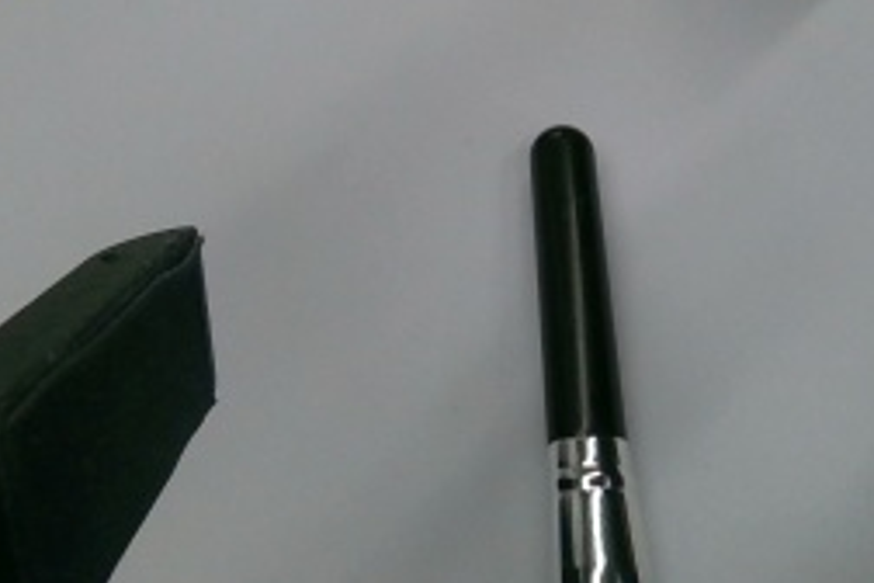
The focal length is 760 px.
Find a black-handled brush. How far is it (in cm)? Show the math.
Location: (577, 317)
Opposite edges: (546, 380), (618, 375)
Apparent span = √((618 - 546)² + (380 - 375)²) = 72 px
True span ≈ 1.5 cm
Depth = focal length · true span / apparent span = 760 · 1.5 / 72 = 15.8 cm
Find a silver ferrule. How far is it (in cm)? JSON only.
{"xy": [594, 480], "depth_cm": 14.8}
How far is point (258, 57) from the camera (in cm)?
24.2
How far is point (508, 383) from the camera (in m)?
0.177
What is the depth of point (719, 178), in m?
0.190
